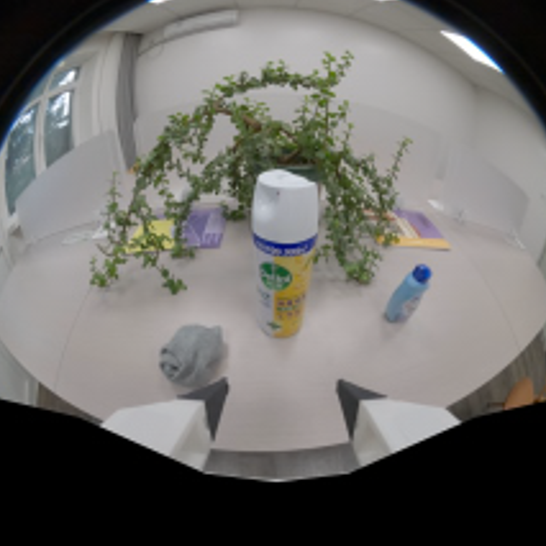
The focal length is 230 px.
Operator: What's the depth to the spot at pixel (196, 234)? Roughly is fine.
Robot: It's roughly 492 mm from the lens.
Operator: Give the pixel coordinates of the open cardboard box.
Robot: I don't see any open cardboard box in this image.
Operator: Find the dettol spray can and give the pixel.
Robot: (283, 255)
Operator: From where this photo was taken, how far away is the spot at pixel (439, 296)? Roughly is fine.
Robot: It's about 360 mm away.
